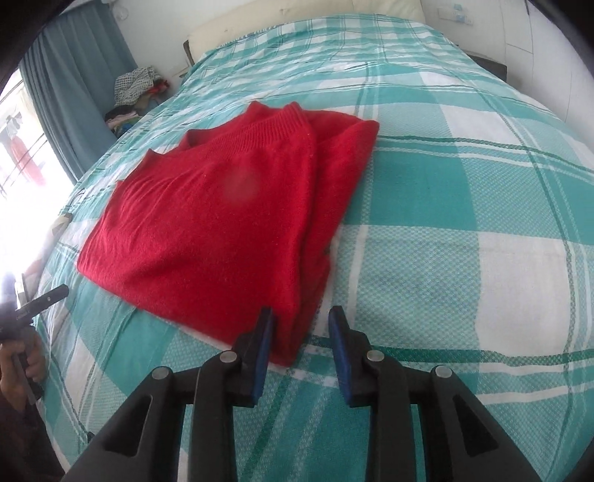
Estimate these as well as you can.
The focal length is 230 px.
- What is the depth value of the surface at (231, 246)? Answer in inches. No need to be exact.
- 6 in.
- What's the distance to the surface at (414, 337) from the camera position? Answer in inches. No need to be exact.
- 4 in.
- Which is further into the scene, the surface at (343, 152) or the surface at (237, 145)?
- The surface at (237, 145).
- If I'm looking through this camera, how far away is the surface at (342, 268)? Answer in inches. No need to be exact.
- 5 in.
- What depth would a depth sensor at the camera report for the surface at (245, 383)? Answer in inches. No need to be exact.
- 3 in.
